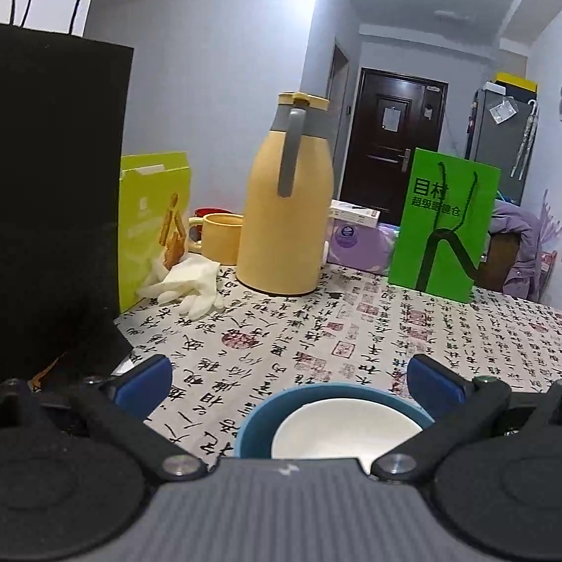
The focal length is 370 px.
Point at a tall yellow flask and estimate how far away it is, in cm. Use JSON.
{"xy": [287, 210], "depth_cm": 54.5}
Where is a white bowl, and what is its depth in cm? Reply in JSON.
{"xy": [344, 434], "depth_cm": 24.2}
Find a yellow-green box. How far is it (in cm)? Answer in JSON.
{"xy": [149, 235], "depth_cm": 48.7}
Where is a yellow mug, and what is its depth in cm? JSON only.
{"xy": [218, 237], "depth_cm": 67.1}
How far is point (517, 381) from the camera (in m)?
0.426
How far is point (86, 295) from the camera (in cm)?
36.8
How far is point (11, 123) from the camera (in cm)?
21.8
